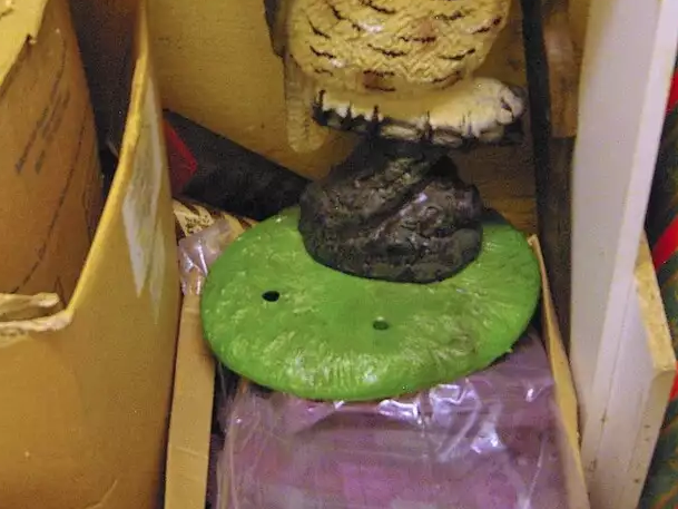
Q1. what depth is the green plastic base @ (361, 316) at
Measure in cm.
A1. It's 88.2 centimeters away.

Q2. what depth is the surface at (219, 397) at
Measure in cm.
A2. It's 91.3 centimeters away.

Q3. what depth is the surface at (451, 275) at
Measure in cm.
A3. It's 91.4 centimeters away.

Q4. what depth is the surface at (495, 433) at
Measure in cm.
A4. It's 84.2 centimeters away.

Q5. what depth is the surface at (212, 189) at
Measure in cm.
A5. It's 101.5 centimeters away.

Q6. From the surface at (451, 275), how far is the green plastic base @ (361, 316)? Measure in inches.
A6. Looks like 3.2 inches.

